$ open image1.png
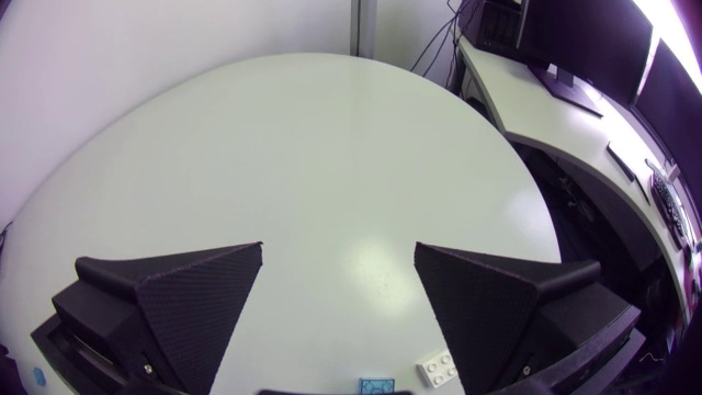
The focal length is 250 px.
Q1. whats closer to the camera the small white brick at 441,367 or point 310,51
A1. The small white brick at 441,367

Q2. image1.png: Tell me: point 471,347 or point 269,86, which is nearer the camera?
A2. Point 471,347

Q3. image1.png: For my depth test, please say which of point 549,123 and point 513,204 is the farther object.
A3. Point 549,123

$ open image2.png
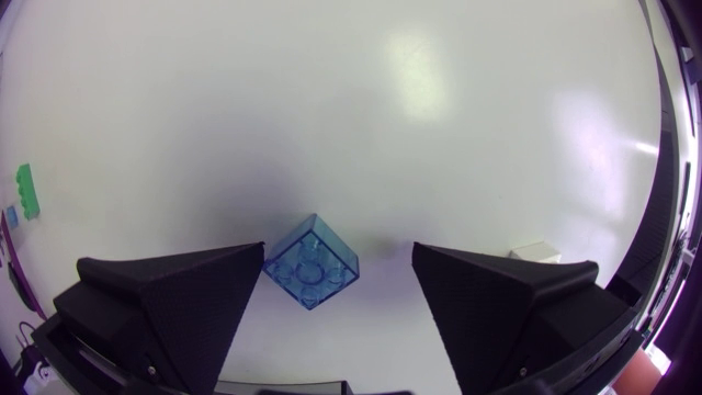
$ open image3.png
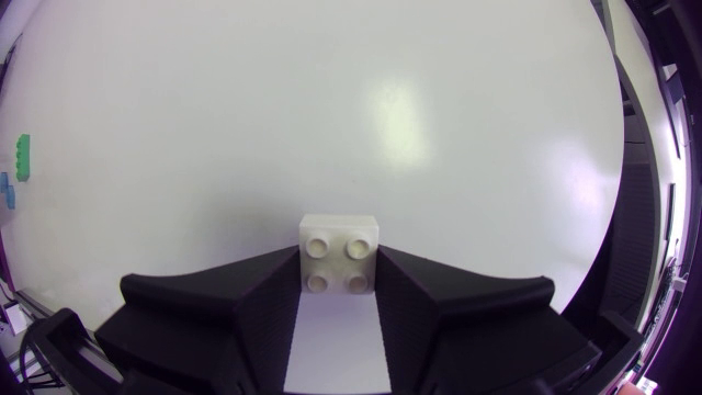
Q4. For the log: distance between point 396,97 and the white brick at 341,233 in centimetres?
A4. 8 cm

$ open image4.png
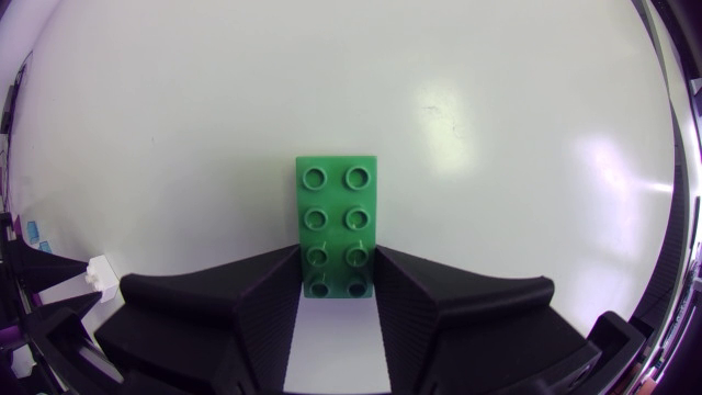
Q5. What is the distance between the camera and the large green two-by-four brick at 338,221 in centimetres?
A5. 11 cm

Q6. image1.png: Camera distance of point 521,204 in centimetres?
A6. 31 cm

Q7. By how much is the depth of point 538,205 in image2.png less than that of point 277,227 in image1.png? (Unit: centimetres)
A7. 18 cm

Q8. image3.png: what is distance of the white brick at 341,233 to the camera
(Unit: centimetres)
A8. 10 cm

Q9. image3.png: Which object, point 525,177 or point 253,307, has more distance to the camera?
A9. Point 525,177

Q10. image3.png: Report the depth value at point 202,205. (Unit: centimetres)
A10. 13 cm

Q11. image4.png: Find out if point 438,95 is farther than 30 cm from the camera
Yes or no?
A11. No

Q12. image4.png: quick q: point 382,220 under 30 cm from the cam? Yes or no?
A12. Yes

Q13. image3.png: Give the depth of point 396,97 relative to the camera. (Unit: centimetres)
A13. 14 cm

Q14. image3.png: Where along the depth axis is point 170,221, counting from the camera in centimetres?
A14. 13 cm

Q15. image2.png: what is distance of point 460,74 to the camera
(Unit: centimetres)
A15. 10 cm

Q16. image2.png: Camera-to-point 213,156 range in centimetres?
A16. 11 cm

